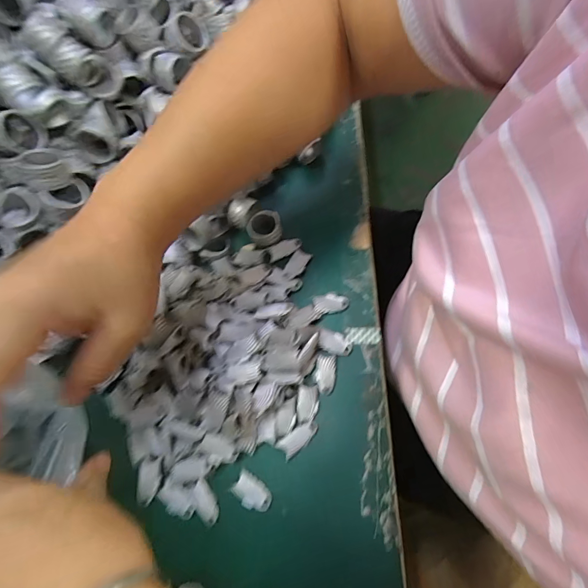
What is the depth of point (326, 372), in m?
0.277
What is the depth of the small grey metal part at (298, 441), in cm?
26.3
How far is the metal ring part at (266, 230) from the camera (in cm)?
32.0
